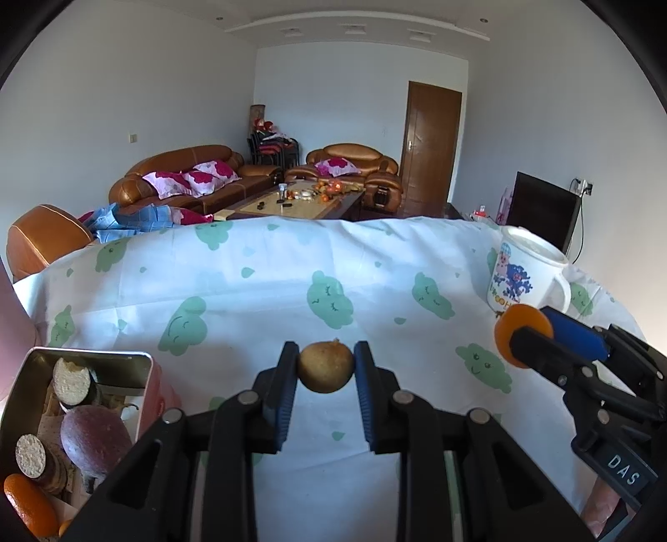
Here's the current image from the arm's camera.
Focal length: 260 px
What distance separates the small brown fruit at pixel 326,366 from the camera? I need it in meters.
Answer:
about 0.103 m
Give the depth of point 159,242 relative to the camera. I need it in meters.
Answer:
about 0.236 m
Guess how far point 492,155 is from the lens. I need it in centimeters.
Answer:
about 220.1 cm
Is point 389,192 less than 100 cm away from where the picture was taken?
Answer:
no
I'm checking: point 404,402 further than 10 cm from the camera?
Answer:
no
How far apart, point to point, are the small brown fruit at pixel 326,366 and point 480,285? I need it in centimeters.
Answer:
about 29.6 cm
